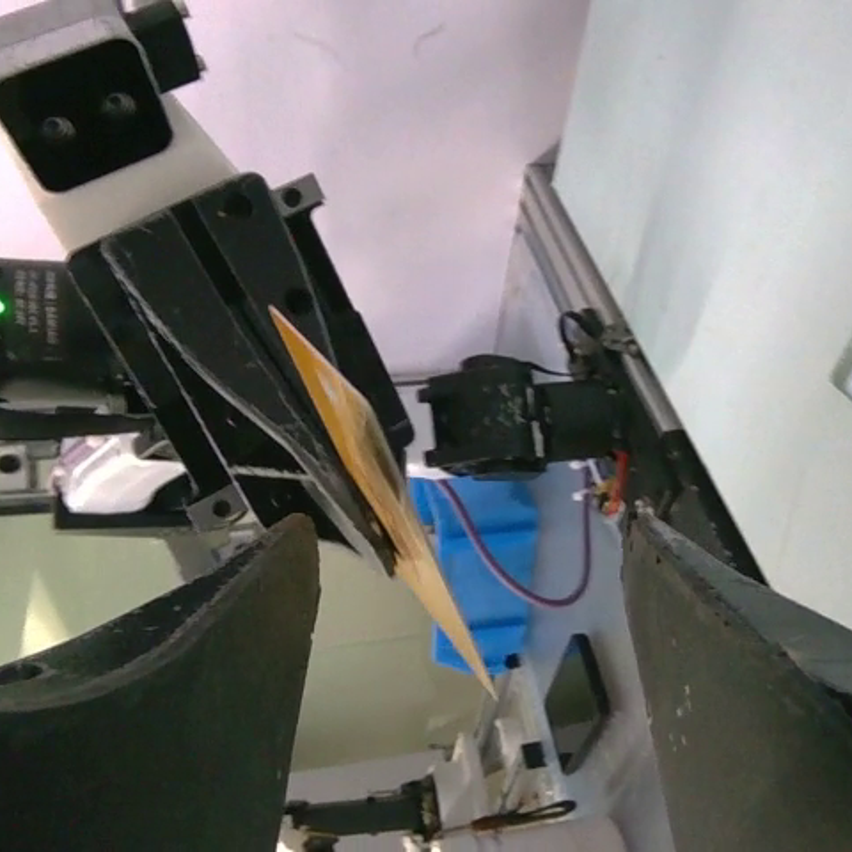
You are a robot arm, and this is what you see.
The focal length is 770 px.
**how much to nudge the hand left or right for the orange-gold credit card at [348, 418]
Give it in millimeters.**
left: 29

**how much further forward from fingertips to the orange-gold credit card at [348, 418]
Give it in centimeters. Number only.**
3.6

